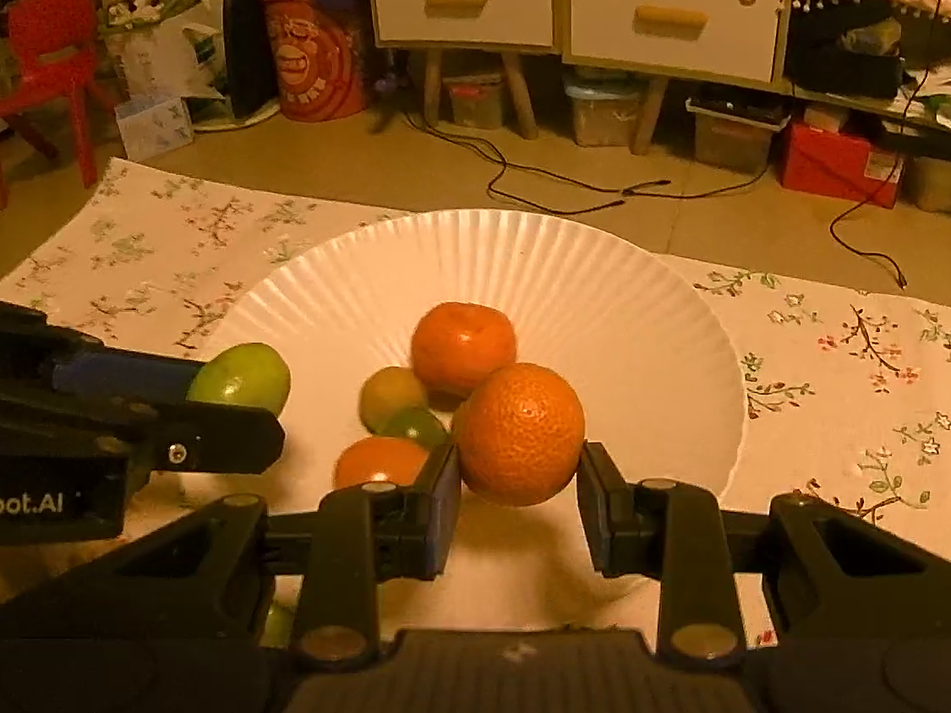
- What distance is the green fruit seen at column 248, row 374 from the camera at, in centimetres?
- Around 17.0 cm
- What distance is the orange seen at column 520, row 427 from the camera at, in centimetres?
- Around 14.0 cm
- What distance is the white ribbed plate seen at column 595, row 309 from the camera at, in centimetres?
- Around 27.3 cm
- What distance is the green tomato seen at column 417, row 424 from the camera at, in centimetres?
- Around 22.2 cm
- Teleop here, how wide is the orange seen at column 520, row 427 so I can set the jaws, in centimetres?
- Around 3.1 cm
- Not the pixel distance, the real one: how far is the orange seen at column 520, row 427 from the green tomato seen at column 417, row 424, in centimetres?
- Around 9.1 cm
